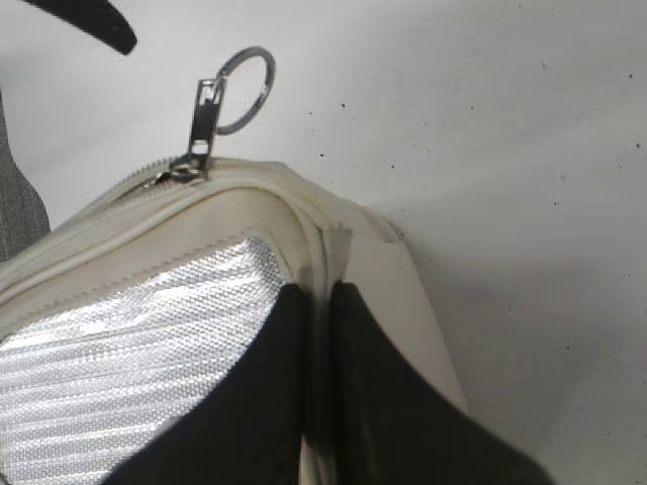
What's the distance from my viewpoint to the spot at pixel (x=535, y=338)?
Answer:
22 cm.
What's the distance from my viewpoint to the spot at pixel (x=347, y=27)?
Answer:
26 cm.
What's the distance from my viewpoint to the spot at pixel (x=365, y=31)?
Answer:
26 cm.
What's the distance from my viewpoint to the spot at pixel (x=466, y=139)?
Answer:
24 cm.
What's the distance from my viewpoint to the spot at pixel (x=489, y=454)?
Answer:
6 cm.
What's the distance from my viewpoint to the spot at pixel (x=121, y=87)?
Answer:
32 cm.
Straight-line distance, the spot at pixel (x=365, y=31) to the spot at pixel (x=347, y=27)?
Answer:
1 cm.
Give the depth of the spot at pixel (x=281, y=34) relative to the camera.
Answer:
28 cm.
